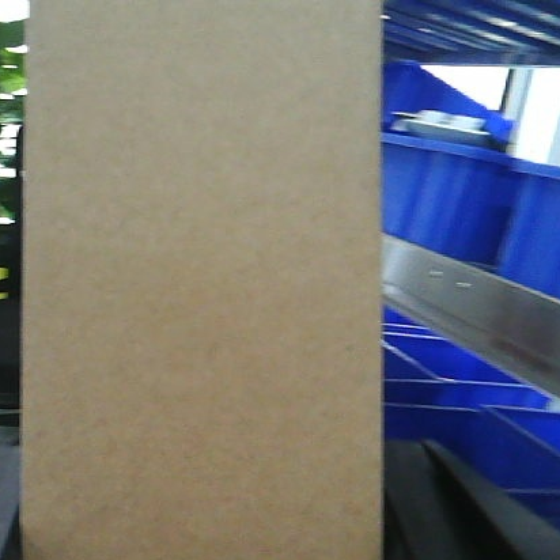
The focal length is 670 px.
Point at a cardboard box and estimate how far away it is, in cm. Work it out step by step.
Pixel: (205, 313)
Edges: (23, 326), (378, 326)
Span in the image = 378 - 23 = 355 px
Real span ≈ 4.6 cm
Depth = focal length × real span / span in the image = 670 × 4.6 / 355 = 8.7 cm
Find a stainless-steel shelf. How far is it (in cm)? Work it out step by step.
Pixel: (492, 320)
Edges: (491, 363), (532, 291)
Span in the image = √((532 - 491)² + (363 - 291)²) = 83 px
Real span ≈ 10.8 cm
Depth = focal length × real span / span in the image = 670 × 10.8 / 83 = 87.2 cm
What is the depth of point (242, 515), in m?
0.086
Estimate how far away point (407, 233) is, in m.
1.064
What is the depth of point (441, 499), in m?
0.091
